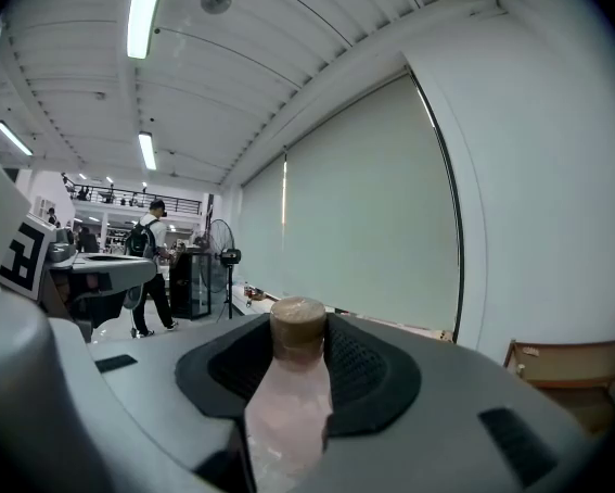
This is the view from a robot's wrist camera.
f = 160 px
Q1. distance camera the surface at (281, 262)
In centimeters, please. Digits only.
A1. 208.9

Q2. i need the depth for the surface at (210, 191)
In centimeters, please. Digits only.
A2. 374.6

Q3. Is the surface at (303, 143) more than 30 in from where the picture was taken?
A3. Yep.

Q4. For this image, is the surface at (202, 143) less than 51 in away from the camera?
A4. Nope.

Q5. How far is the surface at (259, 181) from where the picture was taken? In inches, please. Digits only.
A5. 105.8

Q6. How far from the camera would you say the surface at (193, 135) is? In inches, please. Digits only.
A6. 76.9

